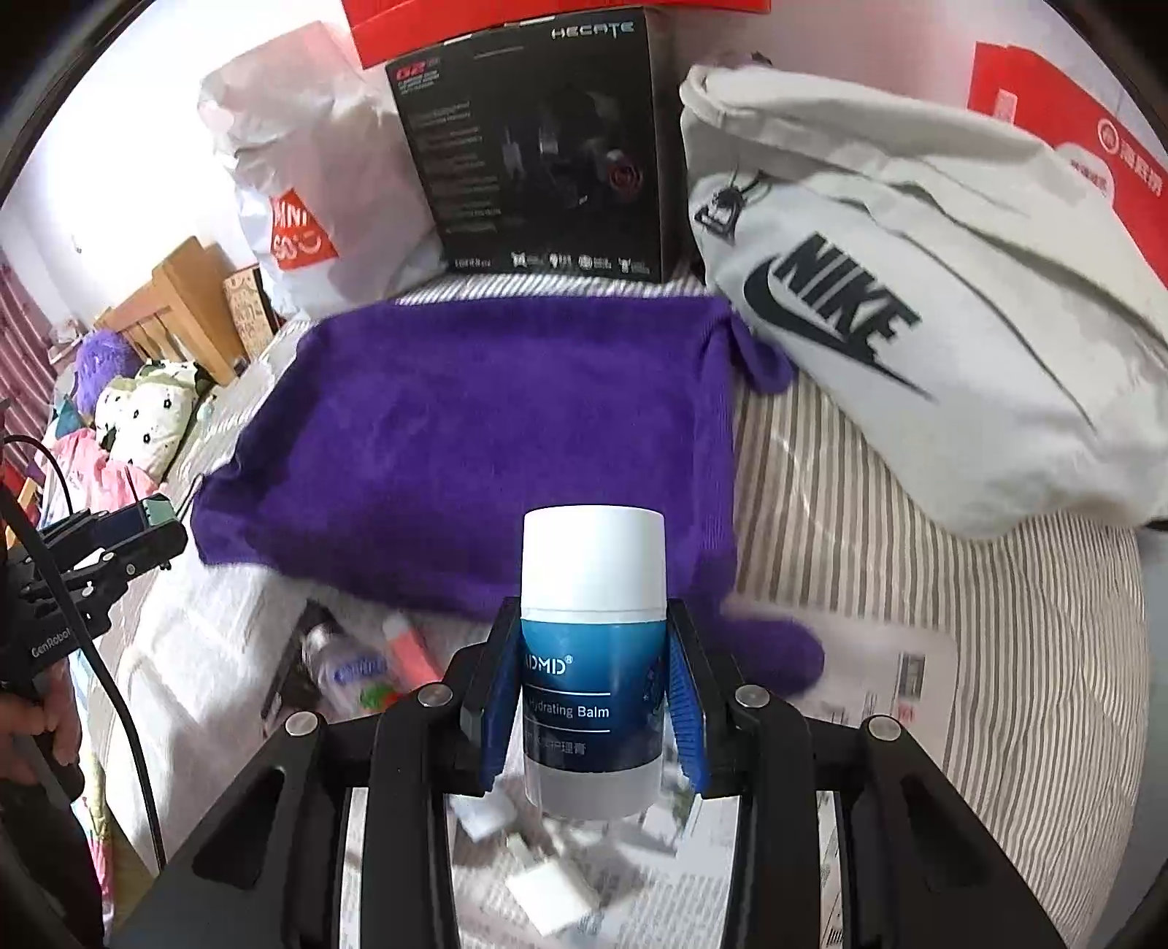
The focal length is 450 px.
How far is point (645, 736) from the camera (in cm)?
8.8
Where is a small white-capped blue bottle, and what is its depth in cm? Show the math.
Pixel: (593, 565)
Edge pixels: (522, 663), (664, 662)
Size in pixels = sqrt((664 - 522)^2 + (663 - 662)^2) = 142 px
True size ≈ 3.2 cm
Distance from the camera = focal length * true size / size in pixels = 450 * 3.2 / 142 = 10.1 cm
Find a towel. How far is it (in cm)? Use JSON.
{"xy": [391, 469], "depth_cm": 26.2}
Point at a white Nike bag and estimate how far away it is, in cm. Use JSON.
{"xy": [874, 212], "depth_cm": 16.7}
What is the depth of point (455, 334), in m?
0.310
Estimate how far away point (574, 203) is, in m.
0.296
